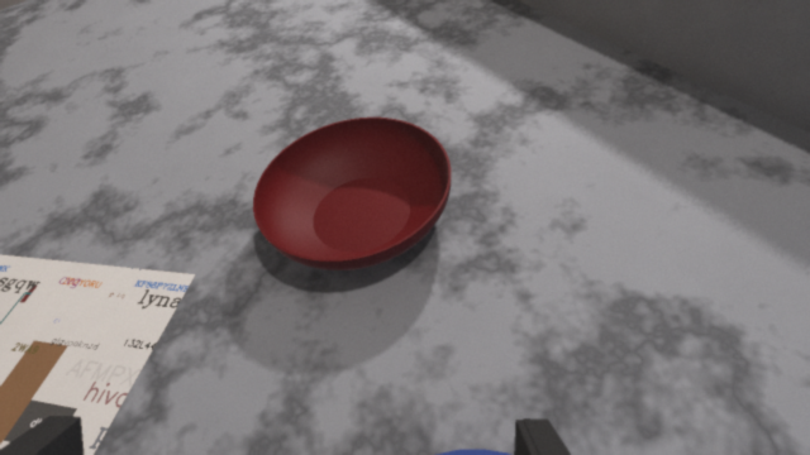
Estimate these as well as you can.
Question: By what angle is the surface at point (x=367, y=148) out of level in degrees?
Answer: 41°

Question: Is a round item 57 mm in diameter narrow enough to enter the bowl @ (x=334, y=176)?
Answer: yes

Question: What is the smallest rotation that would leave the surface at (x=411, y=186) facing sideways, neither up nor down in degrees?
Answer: 64°

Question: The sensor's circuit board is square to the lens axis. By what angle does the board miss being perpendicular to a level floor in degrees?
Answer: 49°

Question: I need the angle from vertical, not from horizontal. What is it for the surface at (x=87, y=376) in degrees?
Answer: 90°

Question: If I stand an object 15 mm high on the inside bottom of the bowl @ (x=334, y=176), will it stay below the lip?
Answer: yes

